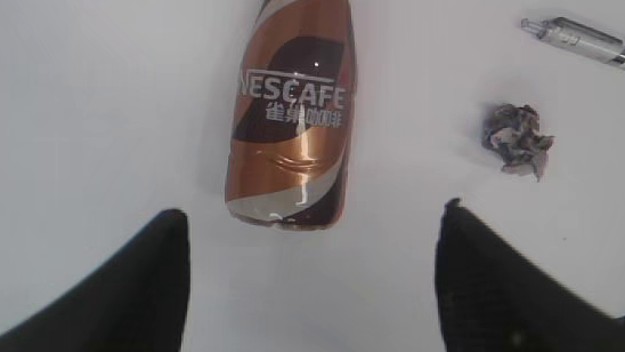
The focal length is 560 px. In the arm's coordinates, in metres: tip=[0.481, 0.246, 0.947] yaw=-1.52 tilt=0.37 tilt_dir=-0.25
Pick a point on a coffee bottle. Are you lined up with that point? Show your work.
Coffee bottle: pixel (293, 116)
Spot straight below the gripper: (276, 167)
Offset right in the picture ≈ 0.008 m
Offset up in the picture ≈ 0.023 m
Picture right, in the arm's axes = (cos(yaw), sin(yaw)) = (cos(-1.52), sin(-1.52)) = (0.051, -0.999)
Picture up, in the arm's axes = (-sin(yaw), cos(yaw)) = (0.999, 0.051)
Move = offset right × picture right + offset up × picture up = 0.008 × (0.051, -0.999) + 0.023 × (0.999, 0.051) = (0.023, -0.007) m
Goal = tip + move = (0.481, 0.246) + (0.023, -0.007) = (0.504, 0.239) m
Distance to move = √(0.023² + (-0.007)²) = 0.024 m
Lined up (within 0.02 m)? 0.024 ≥ 0.02, so no
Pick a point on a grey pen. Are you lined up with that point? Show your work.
Grey pen: pixel (565, 33)
Spot straight below the gripper: (276, 167)
Offset right in the picture ≈ 0.161 m
Offset up in the picture ≈ 0.066 m
Picture right, in the arm's axes = (cos(yaw), sin(yaw)) = (cos(-1.52), sin(-1.52)) = (0.051, -0.999)
Picture up, in the arm's axes = (-sin(yaw), cos(yaw)) = (0.999, 0.051)
Move = offset right × picture right + offset up × picture up = 0.161 × (0.051, -0.999) + 0.066 × (0.999, 0.051) = (0.074, -0.157) m
Goal = tip + move = (0.481, 0.246) + (0.074, -0.157) = (0.555, 0.089) m
Distance to move = √(0.074² + (-0.157)²) = 0.174 m
Lined up (within 0.02 m)? 0.174 ≥ 0.02, so no
